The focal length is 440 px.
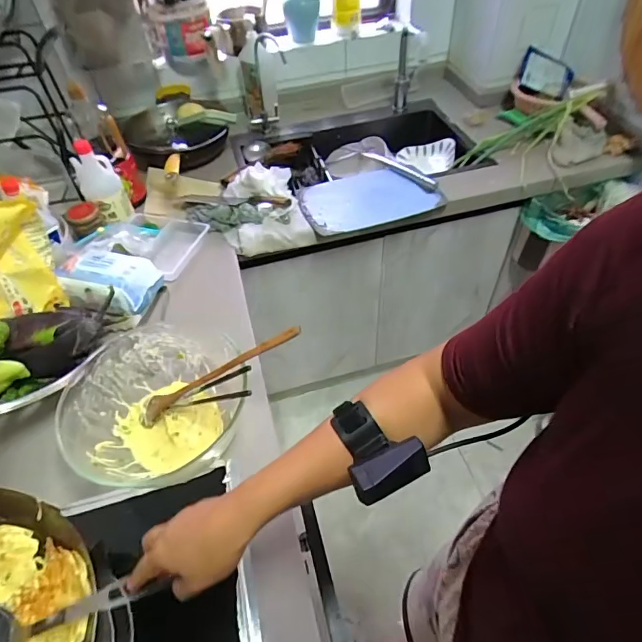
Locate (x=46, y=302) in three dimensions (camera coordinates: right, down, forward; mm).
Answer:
(-517, -34, 826)

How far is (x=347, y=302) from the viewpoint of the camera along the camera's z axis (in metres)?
1.272

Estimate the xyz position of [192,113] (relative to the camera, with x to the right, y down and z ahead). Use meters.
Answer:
(-0.339, -0.547, 1.158)

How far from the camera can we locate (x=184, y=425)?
0.710 m

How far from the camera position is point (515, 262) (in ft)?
4.307

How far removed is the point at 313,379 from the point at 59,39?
1.128m

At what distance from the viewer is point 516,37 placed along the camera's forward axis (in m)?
1.249

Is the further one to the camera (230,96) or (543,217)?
(230,96)

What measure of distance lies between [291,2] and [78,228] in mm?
924

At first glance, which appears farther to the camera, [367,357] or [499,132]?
[367,357]

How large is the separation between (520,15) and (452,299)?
0.805m

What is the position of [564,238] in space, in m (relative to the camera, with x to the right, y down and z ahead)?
(0.622, -0.212, 1.120)

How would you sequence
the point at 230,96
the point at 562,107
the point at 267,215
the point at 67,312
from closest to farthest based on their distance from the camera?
the point at 67,312, the point at 267,215, the point at 562,107, the point at 230,96

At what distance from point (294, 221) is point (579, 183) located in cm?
76.2

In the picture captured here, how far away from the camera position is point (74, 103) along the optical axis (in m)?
0.959

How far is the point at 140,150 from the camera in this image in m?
1.146

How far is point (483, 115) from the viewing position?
1286mm

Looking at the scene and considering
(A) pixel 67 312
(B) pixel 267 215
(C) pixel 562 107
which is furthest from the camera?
(C) pixel 562 107

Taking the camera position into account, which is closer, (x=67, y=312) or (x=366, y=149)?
(x=67, y=312)

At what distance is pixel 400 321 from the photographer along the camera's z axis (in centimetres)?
138.4

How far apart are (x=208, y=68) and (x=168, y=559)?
4.325ft

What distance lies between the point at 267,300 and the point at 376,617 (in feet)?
2.972

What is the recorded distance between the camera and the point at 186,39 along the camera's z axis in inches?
47.30
